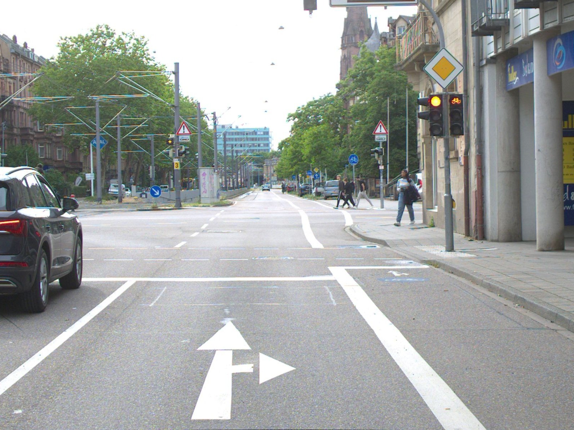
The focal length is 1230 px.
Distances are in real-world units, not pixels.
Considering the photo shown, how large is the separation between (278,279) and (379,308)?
13.2ft

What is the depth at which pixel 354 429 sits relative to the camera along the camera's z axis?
755 centimetres

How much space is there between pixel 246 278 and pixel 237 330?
578cm

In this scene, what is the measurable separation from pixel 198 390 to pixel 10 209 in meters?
5.05

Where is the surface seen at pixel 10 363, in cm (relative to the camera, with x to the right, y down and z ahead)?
(-228, 121, 1012)

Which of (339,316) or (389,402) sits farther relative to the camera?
(339,316)

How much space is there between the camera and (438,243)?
26456 millimetres

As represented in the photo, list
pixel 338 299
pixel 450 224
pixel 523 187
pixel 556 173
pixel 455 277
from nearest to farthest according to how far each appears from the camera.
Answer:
pixel 338 299
pixel 455 277
pixel 556 173
pixel 523 187
pixel 450 224

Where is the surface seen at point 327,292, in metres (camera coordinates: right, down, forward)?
(0.52, 1.00, 15.95)

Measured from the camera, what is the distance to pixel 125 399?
8.59 metres

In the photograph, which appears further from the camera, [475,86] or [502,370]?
[475,86]

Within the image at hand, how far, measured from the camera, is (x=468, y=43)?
28.6 m

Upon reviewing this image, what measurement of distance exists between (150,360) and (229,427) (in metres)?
2.90

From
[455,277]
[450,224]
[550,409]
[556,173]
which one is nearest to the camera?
[550,409]

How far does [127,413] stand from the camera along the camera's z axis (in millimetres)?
8056

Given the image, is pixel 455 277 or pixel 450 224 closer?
pixel 455 277

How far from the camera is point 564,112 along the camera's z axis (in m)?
22.3

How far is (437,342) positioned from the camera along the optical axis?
1140cm

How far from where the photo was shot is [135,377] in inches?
375

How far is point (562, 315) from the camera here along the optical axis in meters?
12.7

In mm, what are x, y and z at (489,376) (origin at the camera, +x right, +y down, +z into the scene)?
(1547, 1229, 9408)

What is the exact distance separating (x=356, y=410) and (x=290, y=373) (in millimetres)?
1538

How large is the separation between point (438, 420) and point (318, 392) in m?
1.26
